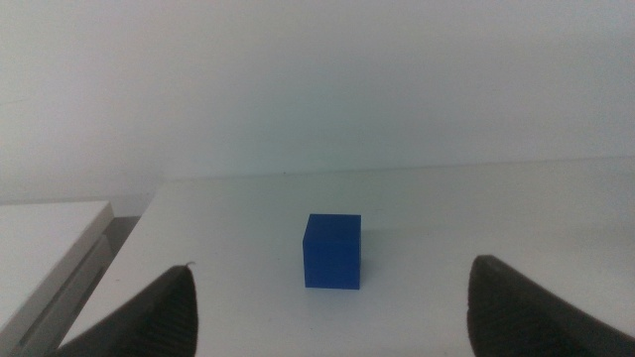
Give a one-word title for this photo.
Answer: Cube
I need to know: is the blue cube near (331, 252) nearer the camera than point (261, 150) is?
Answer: yes
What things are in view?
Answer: A blue cube on a pale surface, two dark gripper fingers, a white raised edge on the left and a plain pale wall.
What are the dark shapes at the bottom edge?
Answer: The gripper's fingers
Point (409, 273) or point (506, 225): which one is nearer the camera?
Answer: That's point (409, 273).
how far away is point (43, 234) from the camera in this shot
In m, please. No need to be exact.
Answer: It's about 0.52 metres away.
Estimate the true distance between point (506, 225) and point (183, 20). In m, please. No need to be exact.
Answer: The distance is about 0.45 metres.
